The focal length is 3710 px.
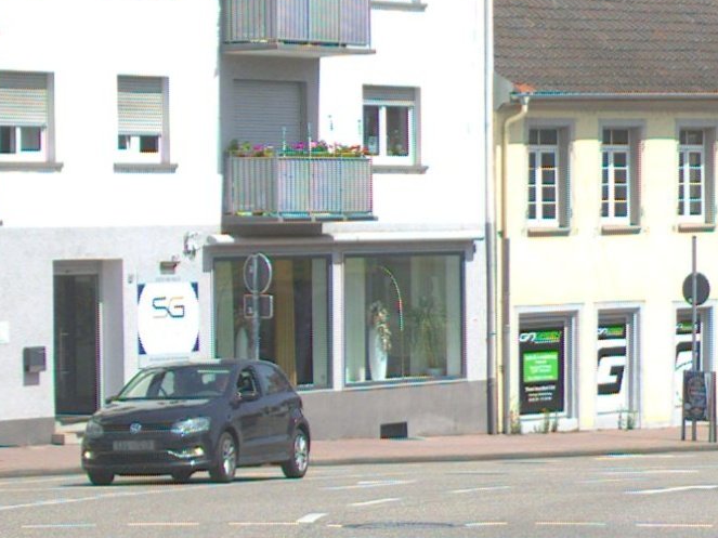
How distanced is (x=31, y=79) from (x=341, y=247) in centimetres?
799

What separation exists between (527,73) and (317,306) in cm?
629

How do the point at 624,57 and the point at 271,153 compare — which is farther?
the point at 624,57

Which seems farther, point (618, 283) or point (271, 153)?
point (618, 283)

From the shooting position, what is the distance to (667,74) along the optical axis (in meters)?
69.2

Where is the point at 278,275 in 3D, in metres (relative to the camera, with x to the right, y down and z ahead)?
(-1.49, 0.11, 68.79)

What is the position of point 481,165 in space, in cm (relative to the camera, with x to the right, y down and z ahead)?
(216, -181, 6529)

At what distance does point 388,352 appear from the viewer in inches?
2556

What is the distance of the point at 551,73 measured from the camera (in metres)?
66.9

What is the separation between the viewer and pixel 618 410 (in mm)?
68483

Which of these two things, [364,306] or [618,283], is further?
[618,283]

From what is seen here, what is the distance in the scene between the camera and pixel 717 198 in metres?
70.9

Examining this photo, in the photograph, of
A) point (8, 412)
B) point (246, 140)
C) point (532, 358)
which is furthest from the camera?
point (532, 358)

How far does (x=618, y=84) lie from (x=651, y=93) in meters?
0.82

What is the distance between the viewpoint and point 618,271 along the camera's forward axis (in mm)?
68299

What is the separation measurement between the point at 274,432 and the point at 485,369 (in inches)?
929

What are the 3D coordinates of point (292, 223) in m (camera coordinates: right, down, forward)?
(-1.08, -0.73, 61.01)

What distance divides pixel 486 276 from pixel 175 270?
29.5ft

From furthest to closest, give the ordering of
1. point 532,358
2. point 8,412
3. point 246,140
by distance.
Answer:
point 532,358 → point 246,140 → point 8,412

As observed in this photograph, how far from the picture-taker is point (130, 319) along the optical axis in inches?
2300

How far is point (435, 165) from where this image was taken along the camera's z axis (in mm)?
64136

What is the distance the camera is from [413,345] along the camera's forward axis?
64.6m

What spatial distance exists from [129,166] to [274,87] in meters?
4.03
